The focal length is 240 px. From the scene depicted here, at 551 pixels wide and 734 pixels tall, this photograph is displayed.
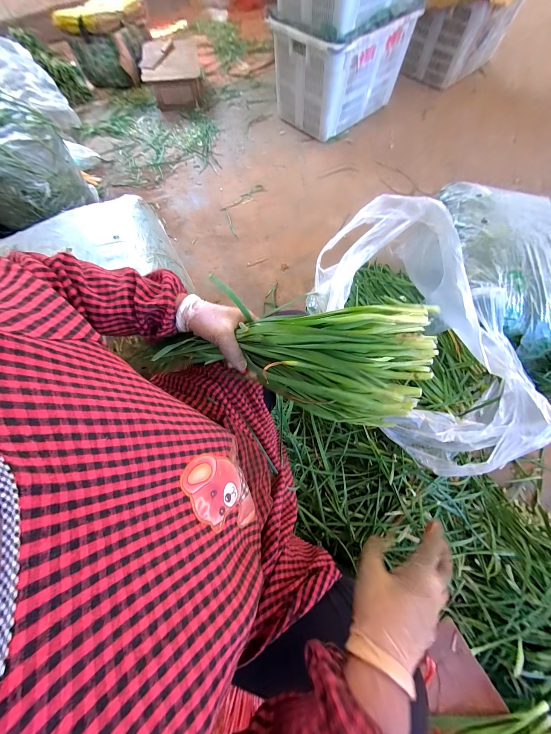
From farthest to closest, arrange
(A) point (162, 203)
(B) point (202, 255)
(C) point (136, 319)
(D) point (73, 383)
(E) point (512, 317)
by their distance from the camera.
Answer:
(A) point (162, 203) → (B) point (202, 255) → (E) point (512, 317) → (C) point (136, 319) → (D) point (73, 383)

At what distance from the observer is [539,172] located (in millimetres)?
1251

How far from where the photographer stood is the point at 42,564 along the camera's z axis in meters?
0.124

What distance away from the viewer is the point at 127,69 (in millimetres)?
1371

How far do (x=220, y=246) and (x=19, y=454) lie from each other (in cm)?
114.2

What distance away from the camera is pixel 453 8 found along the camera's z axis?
3.930ft

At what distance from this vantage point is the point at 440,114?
1.404 meters

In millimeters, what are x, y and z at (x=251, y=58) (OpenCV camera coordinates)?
(-157, -2032, 1587)

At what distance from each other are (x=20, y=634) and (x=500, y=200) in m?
1.161

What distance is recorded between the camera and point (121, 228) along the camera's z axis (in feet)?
2.399

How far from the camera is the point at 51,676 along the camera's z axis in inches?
4.45

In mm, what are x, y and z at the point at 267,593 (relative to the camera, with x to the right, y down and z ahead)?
(-12, 322, 343)

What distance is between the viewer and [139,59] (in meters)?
1.309

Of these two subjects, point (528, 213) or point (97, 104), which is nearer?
point (528, 213)

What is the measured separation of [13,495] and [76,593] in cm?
6.5

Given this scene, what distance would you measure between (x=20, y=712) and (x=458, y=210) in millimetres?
1123

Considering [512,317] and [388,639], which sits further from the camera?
[512,317]

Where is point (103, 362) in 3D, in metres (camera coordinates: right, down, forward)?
(-0.164, -0.004, 0.230)

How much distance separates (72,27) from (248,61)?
962mm

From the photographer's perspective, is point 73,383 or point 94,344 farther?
point 94,344

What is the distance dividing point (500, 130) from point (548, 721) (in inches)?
87.46

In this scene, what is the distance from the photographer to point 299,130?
4.335ft

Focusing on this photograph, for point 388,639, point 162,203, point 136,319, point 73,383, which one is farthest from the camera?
point 162,203
